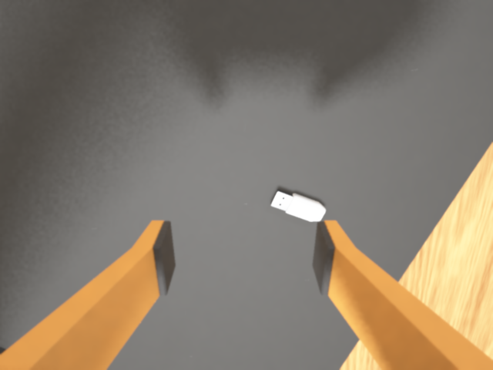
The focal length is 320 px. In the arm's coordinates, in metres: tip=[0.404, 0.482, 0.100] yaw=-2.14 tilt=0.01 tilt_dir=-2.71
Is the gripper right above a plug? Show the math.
Plug: pixel (298, 206)
Spot straight below the gripper: (243, 147)
Gap right in the image ≈ 0.039 m
Gap up in the image ≈ -0.040 m
Image right, in the arm's axes = (cos(yaw), sin(yaw)) = (cos(-2.14), sin(-2.14)) = (-0.539, -0.842)
Image up, in the arm's axes = (-sin(yaw), cos(yaw)) = (0.842, -0.539)
Move = gap right × image right + gap up × image up = 0.039 × (-0.539, -0.842) + (-0.040) × (0.842, -0.539) = (-0.055, -0.011) m
New position = tip + move = (0.404, 0.482) + (-0.055, -0.011) = (0.349, 0.471) m
Distance to move = √((-0.055)² + (-0.011)²) = 0.056 m
Lined up (within 0.02 m)? 0.056 ≥ 0.02, so no
